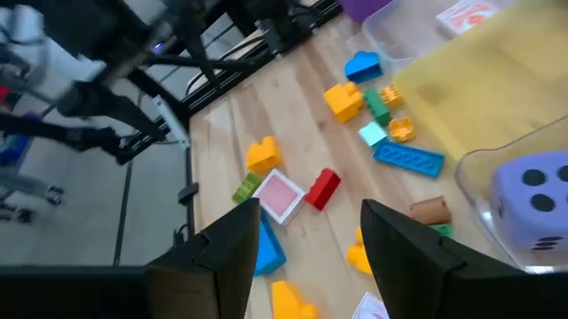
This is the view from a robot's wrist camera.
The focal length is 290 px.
* **the purple die z distance from camera (inches):** 11
* **grip width for the orange block at pixel (x=343, y=96) (inches):** 2
* **camera-to-card at pixel (x=374, y=307) distance (inches):** 14
* **the blue block at pixel (x=421, y=160) measured length (inches):** 4
* **closest between the orange block at pixel (x=343, y=96) and the blue block at pixel (x=421, y=160):** blue block
